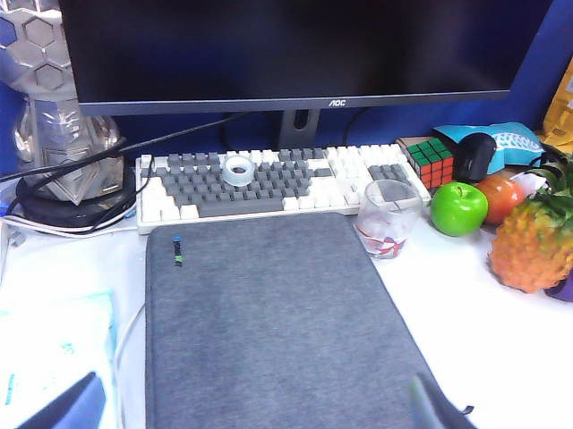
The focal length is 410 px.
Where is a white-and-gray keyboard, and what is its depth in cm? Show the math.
Pixel: (295, 180)
Opposite edges: (138, 195), (412, 169)
Span in pixels = sqrt((412 - 138)^2 + (195 - 169)^2) = 275 px
Actual span ≈ 42.5 cm
Distance from the camera = focal length * actual span / span in pixels = 410 * 42.5 / 275 = 63.4 cm
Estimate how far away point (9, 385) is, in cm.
32.2
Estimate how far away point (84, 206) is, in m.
0.524
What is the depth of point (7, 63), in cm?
41.6
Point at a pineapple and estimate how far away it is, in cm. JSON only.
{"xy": [532, 246], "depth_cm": 51.5}
